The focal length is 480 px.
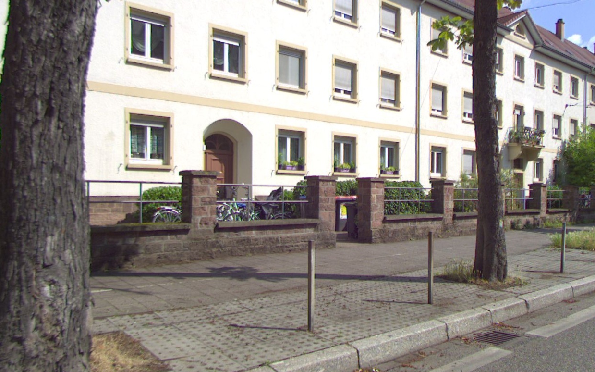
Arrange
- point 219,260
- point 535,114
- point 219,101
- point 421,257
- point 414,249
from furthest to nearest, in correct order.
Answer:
1. point 535,114
2. point 219,101
3. point 414,249
4. point 421,257
5. point 219,260

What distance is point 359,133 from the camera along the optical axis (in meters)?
19.8

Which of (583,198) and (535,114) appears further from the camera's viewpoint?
(535,114)

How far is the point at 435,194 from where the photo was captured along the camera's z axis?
13.8 m

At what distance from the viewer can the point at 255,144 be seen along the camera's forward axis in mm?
16739

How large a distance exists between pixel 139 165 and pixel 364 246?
23.9 feet

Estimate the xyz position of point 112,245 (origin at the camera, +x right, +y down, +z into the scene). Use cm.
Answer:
(-300, 94, 792)

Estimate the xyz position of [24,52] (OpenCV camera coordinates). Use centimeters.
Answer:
(-185, -87, 334)

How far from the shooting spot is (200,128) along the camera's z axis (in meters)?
15.5

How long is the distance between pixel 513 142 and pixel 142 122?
69.7ft

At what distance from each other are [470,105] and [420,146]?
5.08 metres

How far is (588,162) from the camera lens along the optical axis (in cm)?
3012

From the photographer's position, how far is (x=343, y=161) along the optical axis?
19549 millimetres

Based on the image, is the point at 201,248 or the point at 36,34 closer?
the point at 36,34

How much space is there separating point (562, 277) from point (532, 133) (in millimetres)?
23762

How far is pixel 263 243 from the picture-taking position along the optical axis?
9.73 metres

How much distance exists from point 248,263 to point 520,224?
1133cm

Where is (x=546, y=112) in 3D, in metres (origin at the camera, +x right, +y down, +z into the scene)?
(16.15, -4.59, 30.15)

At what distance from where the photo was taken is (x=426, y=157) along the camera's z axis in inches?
889

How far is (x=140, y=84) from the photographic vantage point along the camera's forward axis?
14.4 meters

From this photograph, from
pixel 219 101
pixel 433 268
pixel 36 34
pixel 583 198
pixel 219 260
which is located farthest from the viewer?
pixel 583 198

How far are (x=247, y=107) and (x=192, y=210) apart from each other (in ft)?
27.1

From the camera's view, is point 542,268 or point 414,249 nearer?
point 542,268
